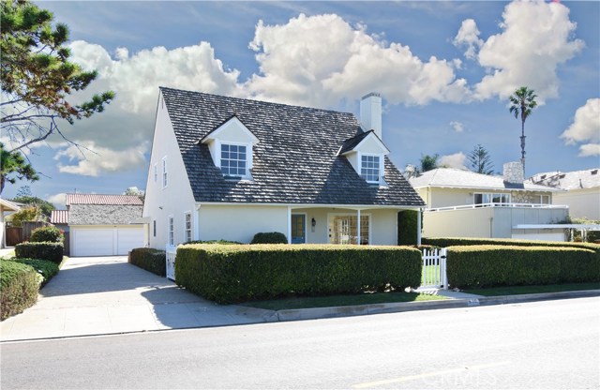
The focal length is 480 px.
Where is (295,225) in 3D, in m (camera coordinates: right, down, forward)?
(-0.20, 1.47, 23.00)

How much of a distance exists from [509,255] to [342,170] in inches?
383

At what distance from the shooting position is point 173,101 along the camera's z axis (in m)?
22.8

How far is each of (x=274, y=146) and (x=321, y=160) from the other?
2.46 m

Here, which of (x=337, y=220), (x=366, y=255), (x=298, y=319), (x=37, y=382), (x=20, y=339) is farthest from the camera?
(x=337, y=220)

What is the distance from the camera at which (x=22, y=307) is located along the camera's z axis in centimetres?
1152

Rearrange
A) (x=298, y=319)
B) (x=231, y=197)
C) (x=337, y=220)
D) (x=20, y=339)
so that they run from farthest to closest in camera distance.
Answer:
(x=337, y=220)
(x=231, y=197)
(x=298, y=319)
(x=20, y=339)

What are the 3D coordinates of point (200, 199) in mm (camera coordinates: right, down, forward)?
(-3930, 166, 18719)

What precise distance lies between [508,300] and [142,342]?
1070cm

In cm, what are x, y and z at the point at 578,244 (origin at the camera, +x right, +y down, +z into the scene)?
(1120, 198, 1909)

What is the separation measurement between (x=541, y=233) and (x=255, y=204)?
20.4 metres

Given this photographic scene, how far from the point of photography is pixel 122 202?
47.9 metres

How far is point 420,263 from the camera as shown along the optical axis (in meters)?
14.6

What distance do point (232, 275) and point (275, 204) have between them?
8.58 meters

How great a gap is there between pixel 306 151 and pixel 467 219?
515 inches

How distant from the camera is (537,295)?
14.8m

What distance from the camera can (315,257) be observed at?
513 inches

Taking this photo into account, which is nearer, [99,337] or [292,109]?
[99,337]

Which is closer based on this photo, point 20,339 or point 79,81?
point 20,339

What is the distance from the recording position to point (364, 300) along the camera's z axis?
12641mm

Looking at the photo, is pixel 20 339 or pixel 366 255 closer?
pixel 20 339

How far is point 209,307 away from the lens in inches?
477

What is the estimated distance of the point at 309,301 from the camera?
1225cm
